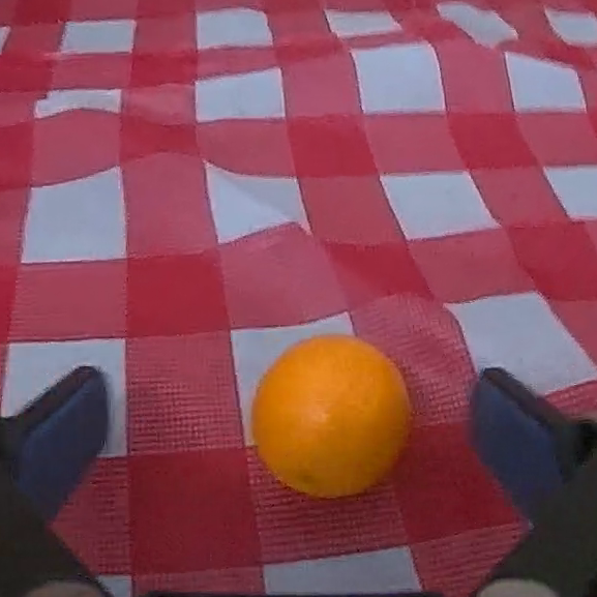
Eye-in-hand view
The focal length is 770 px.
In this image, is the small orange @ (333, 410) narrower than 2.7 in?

yes

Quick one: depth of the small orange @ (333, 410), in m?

approx. 0.142 m

